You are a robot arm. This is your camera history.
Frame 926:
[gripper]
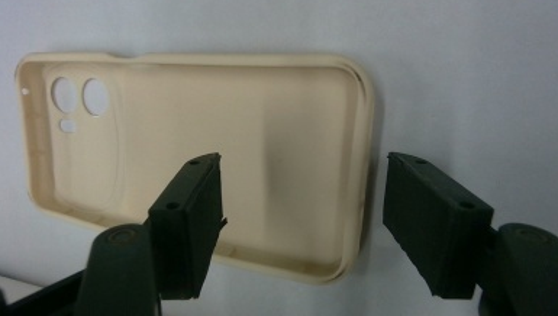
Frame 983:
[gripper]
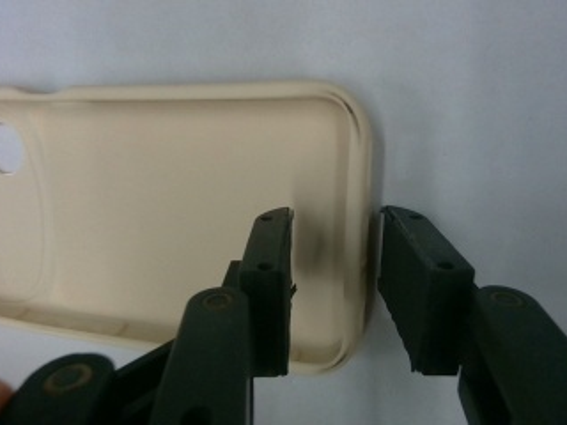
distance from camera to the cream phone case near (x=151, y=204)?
124 mm
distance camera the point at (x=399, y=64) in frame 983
96 mm
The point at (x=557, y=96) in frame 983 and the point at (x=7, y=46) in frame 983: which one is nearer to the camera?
the point at (x=557, y=96) in frame 983
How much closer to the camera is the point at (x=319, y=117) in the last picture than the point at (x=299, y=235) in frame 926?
21 mm
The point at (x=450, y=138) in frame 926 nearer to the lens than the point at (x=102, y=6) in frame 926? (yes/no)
yes
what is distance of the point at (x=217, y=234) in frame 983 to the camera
119 mm
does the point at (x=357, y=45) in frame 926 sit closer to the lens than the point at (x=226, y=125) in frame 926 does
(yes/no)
yes
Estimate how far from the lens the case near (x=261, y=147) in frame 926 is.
121 mm
